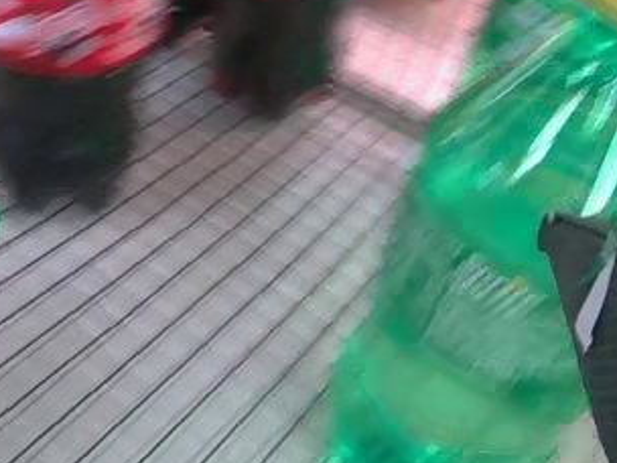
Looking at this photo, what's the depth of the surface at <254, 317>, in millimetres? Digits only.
274

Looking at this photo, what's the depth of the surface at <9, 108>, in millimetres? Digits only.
246

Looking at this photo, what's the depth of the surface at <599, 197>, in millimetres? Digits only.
153

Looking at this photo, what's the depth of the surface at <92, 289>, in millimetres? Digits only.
263

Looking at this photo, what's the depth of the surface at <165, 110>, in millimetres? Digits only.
350

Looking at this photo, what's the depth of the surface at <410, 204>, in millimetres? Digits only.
177

